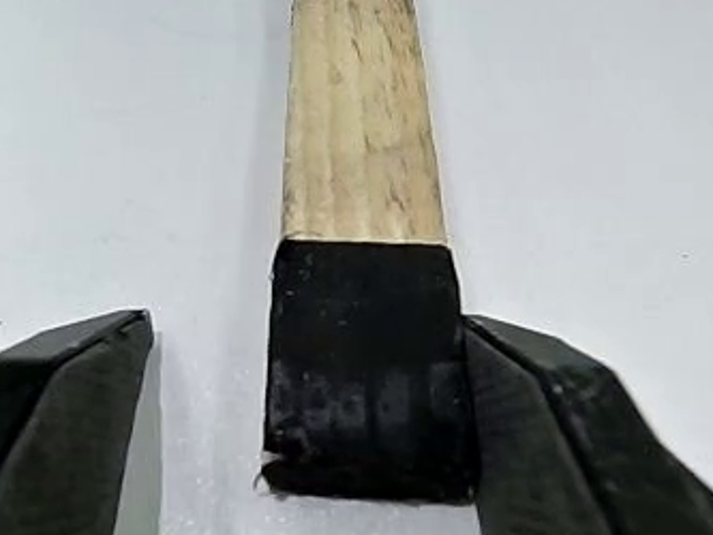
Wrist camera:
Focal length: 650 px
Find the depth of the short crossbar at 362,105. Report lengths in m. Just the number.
0.116
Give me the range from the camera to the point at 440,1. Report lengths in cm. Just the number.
16.0
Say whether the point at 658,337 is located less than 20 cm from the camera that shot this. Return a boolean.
True
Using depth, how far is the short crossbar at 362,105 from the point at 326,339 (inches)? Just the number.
1.9
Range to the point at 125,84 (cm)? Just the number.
12.9
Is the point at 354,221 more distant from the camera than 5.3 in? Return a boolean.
False
